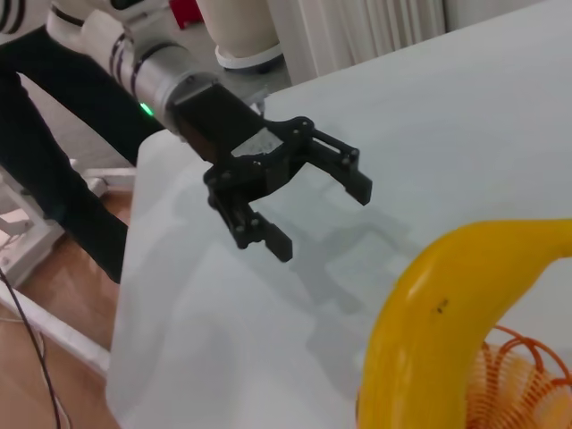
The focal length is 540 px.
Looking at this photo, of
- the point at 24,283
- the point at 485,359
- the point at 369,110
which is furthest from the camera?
the point at 24,283

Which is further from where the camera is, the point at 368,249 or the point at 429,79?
the point at 429,79

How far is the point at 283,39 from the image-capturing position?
1.759 m

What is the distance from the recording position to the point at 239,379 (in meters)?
0.394

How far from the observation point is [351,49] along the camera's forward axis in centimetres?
163.4

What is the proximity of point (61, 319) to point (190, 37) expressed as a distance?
5.915 ft

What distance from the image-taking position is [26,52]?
3.622ft

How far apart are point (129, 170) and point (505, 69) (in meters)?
1.635

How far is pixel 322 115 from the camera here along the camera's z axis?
63.4 cm

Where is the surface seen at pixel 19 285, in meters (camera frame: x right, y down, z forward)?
(-0.919, 0.236, 1.844)

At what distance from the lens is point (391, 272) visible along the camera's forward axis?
1.400 ft

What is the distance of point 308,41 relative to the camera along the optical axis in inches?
65.52

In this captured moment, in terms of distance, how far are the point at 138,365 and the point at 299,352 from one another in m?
0.134

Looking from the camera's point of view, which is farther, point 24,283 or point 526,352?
point 24,283

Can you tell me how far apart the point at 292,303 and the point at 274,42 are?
6.263 feet

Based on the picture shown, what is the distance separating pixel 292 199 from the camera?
53.2 centimetres

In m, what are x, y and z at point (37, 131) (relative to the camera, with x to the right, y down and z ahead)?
(-0.568, -0.188, 1.223)

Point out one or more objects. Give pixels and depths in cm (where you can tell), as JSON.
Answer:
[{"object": "banana", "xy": [447, 314]}, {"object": "basket", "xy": [523, 385], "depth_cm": 30.0}, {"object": "wooden floor", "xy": [54, 295], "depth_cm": 173.7}]
